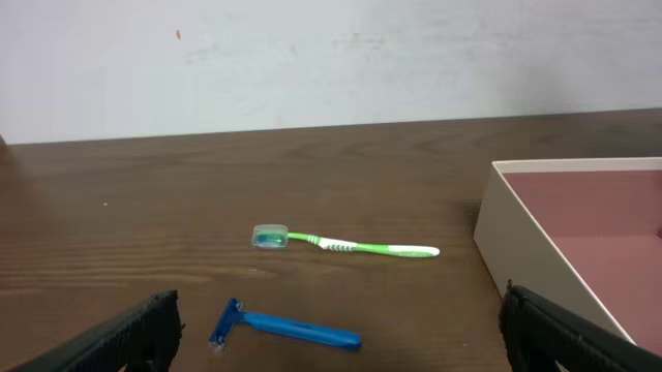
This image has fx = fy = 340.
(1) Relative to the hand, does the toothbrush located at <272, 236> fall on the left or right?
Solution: Left
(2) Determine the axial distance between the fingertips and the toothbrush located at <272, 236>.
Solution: 21.7cm
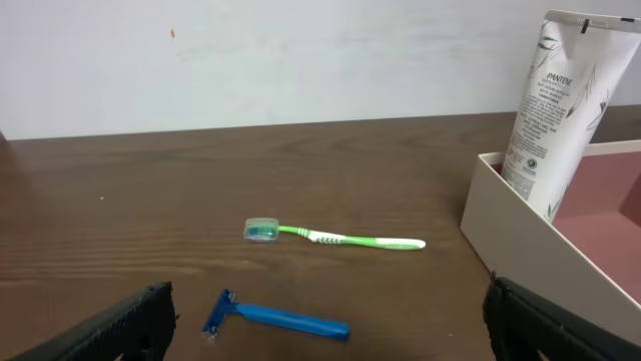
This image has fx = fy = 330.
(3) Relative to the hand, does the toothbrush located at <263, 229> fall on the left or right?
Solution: Left
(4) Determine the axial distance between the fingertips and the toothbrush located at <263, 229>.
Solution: 21.8cm
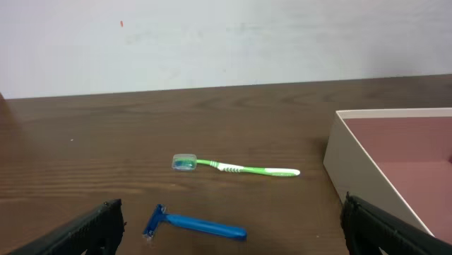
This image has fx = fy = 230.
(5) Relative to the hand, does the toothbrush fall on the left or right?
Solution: Left
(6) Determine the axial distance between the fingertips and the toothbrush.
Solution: 21.9cm
